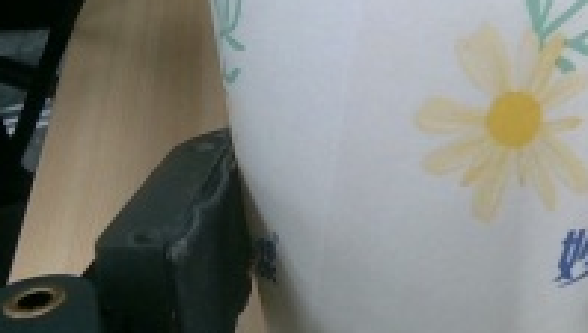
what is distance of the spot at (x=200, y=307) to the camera 74 mm
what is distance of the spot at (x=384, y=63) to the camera 63 mm
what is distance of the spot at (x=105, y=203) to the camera 297 mm
